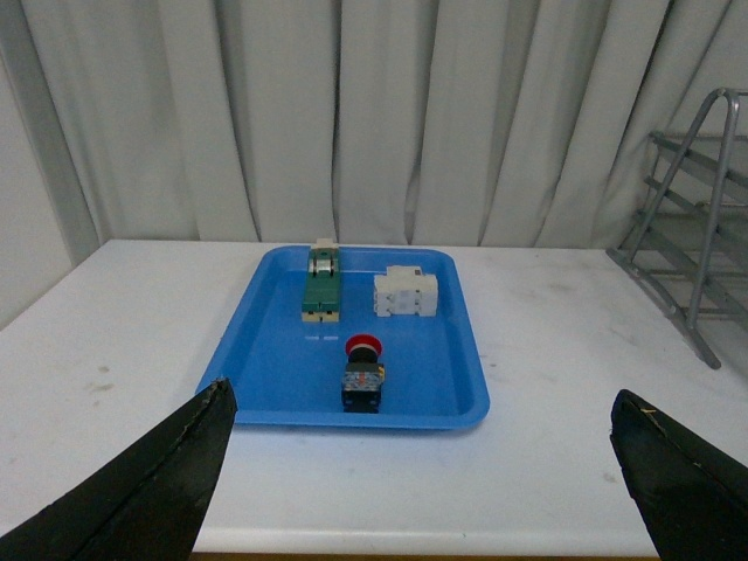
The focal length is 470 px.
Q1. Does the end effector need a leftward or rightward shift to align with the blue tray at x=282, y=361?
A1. I'm going with left.

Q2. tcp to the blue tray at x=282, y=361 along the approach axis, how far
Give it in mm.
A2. Estimated 319 millimeters.

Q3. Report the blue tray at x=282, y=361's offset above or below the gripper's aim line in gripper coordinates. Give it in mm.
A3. It's 252 millimeters down.

